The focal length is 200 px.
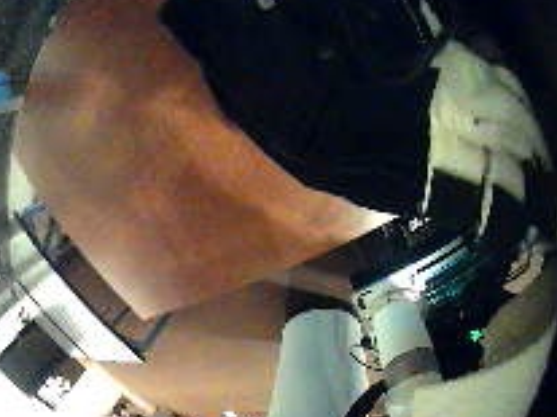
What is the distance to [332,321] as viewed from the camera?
1.042m

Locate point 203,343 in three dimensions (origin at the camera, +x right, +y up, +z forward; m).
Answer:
(-0.638, -1.265, 1.525)

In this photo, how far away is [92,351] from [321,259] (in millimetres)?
1390

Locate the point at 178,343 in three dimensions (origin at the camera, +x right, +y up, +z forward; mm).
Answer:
(-952, -1391, 1591)

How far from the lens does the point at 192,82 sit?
0.696 ft

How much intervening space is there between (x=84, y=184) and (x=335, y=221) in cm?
41.6

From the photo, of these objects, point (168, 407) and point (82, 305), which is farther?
point (168, 407)

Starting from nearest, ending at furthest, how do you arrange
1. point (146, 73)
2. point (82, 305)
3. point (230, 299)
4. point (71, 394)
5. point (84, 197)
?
1. point (146, 73)
2. point (84, 197)
3. point (82, 305)
4. point (230, 299)
5. point (71, 394)

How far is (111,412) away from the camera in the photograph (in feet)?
9.199

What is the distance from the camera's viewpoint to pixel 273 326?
134.6 centimetres

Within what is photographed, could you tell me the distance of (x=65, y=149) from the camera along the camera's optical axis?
0.764ft

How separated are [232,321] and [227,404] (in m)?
2.280

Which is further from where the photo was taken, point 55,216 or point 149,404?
point 149,404

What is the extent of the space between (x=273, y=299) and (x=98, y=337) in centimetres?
104.1

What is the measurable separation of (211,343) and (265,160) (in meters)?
1.882

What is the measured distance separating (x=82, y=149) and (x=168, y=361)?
277.3 cm

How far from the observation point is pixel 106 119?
8.72 inches

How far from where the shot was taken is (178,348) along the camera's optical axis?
162.9 centimetres

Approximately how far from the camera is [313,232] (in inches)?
10.64

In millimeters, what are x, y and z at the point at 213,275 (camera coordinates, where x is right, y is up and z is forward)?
(-102, -109, 305)

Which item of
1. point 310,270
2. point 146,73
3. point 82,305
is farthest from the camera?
point 310,270

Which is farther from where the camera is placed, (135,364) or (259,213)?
(135,364)

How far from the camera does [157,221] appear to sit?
0.907 ft
